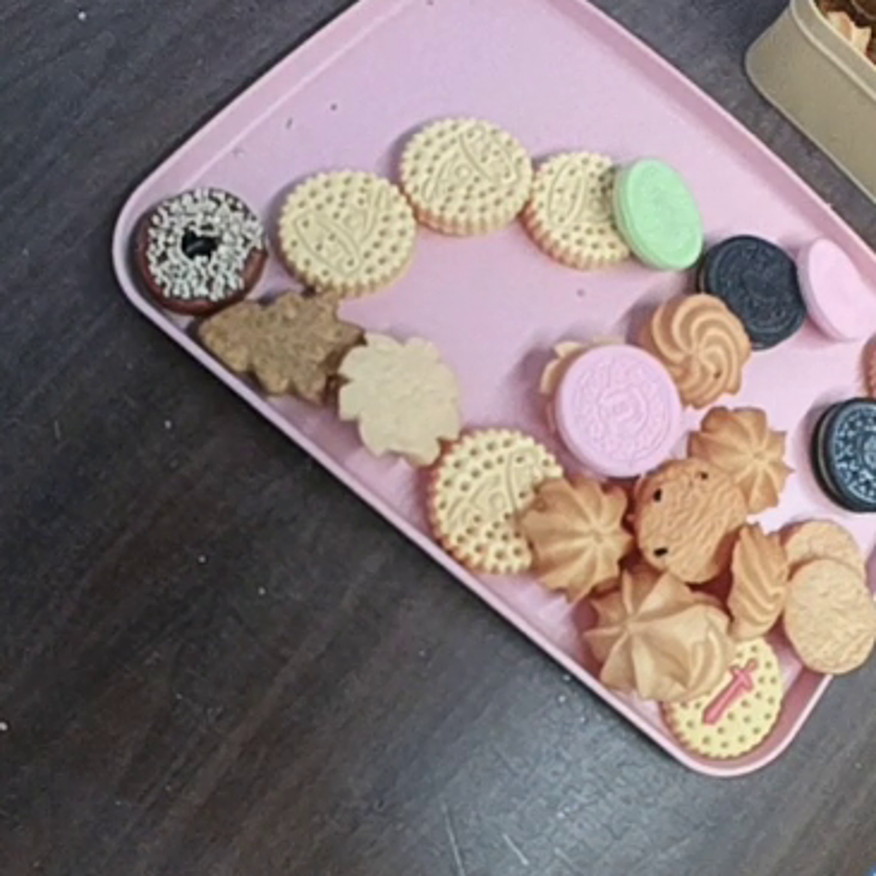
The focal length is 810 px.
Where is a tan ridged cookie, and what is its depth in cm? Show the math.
Position in the image: (348, 223)
Edge pixels: (278, 233), (412, 233)
Span in pixels = 412 - 278 = 134 px
Real span ≈ 4.6 cm
Depth = focal length × real span / span in pixels = 810 × 4.6 / 134 = 27.8 cm
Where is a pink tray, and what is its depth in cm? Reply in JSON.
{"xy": [470, 32], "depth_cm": 29.0}
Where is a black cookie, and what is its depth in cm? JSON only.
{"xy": [747, 271], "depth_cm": 28.6}
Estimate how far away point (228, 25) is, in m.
0.276
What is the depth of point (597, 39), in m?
0.298
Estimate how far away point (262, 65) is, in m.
0.276
